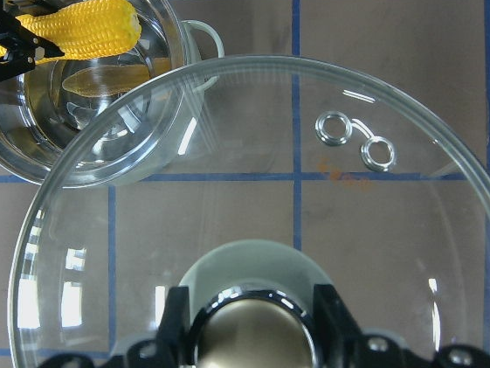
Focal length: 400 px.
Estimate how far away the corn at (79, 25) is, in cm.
34.4
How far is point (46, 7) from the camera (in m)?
0.361
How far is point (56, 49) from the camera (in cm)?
36.8
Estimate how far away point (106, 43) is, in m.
0.369
